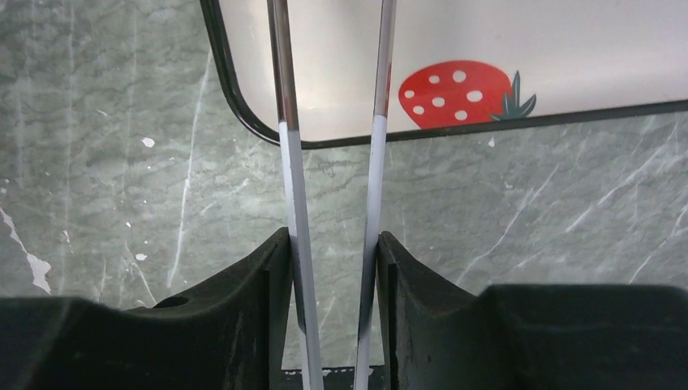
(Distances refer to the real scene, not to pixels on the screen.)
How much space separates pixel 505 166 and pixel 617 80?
7.9 centimetres

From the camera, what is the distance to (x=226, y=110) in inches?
8.57

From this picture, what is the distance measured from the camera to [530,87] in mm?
210

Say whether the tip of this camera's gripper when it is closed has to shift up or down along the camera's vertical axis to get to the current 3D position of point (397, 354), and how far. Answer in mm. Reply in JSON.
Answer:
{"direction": "down", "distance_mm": 19}

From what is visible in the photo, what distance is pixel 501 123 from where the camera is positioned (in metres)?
0.21

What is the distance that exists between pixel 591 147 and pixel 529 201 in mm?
53

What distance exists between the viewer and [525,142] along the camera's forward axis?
0.758ft

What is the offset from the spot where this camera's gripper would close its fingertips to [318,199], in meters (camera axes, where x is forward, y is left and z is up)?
(0.097, 0.017, 0.014)

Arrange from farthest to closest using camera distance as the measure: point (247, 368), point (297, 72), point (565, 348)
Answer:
point (297, 72), point (247, 368), point (565, 348)

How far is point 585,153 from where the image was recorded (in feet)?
0.77

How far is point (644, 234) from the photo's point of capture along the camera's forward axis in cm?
26.6

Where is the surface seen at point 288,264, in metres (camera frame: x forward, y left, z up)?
(0.126, 0.022, -0.025)

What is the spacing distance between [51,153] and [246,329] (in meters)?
0.24

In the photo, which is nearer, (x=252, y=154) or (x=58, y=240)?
(x=252, y=154)

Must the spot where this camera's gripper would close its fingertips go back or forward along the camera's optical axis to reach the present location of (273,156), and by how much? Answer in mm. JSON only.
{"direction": "forward", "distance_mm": 82}

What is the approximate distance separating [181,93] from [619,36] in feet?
0.85

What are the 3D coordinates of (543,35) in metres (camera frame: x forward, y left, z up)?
(0.198, -0.110, 0.090)

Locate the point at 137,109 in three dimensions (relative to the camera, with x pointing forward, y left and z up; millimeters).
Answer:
(216, 132, 52)

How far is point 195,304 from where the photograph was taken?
0.233 feet

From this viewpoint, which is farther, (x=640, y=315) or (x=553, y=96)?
(x=553, y=96)

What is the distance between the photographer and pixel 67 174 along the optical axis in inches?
9.22

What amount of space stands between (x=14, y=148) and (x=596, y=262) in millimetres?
425

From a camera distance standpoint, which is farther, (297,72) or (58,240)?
(58,240)

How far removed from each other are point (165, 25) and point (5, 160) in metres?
0.15

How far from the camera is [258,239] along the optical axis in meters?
0.26

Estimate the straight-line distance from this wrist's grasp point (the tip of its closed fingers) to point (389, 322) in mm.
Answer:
58

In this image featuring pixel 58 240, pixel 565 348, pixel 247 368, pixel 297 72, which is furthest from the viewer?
pixel 58 240
